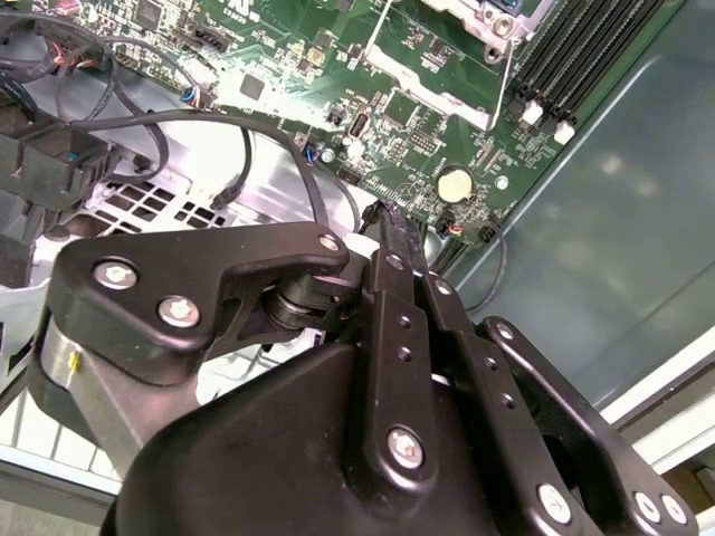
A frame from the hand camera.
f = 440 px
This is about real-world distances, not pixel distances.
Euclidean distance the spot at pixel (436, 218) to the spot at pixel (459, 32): 10 cm
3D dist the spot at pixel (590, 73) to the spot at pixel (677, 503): 20 cm
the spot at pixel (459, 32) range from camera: 22 cm
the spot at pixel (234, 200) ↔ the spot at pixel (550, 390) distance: 23 cm
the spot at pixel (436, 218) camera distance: 27 cm
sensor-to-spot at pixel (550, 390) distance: 11 cm
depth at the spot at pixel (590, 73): 22 cm
